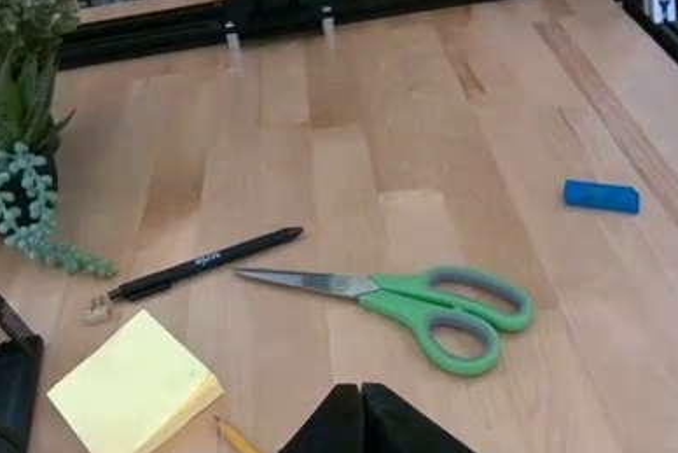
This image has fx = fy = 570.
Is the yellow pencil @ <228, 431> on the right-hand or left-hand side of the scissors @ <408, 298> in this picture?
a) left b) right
a) left
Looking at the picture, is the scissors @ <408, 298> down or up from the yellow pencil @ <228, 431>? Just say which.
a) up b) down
a) up
